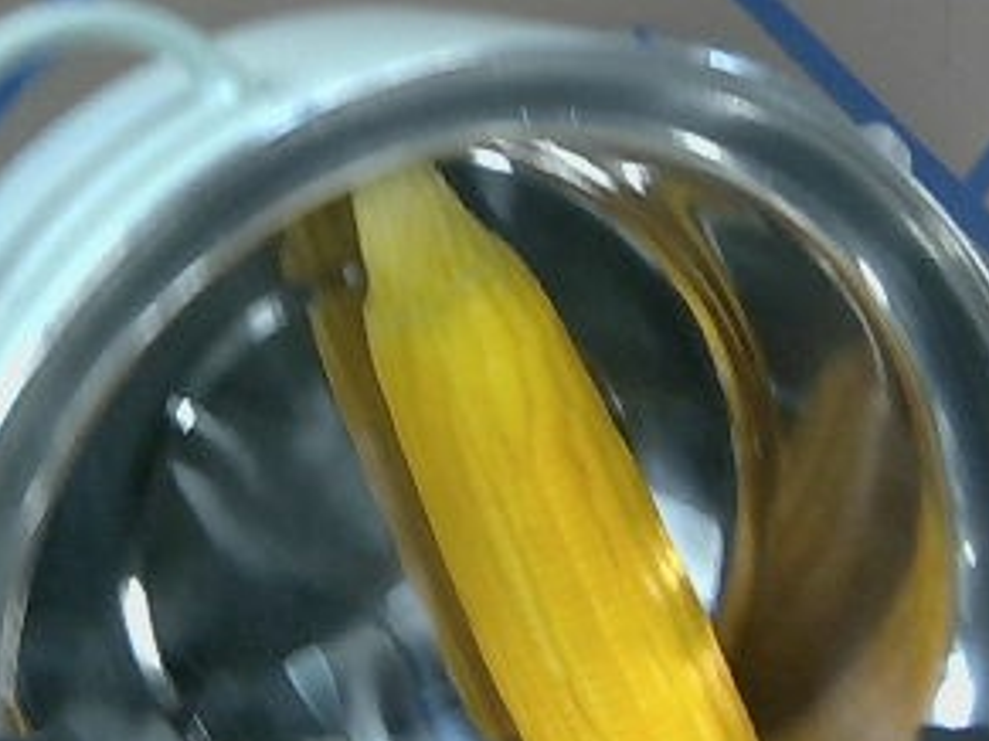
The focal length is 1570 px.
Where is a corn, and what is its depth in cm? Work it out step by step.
Pixel: (593, 630)
Opposite edges: (447, 569), (641, 479)
Span in the image = √((641 − 447)² + (569 − 479)²) = 214 px
Physical span ≈ 4.7 cm
Distance from the camera = focal length × physical span ÷ span in the image = 1570 × 4.7 ÷ 214 = 34.5 cm
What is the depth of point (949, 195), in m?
0.468
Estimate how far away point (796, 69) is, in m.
0.444
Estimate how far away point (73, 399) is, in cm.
26.5
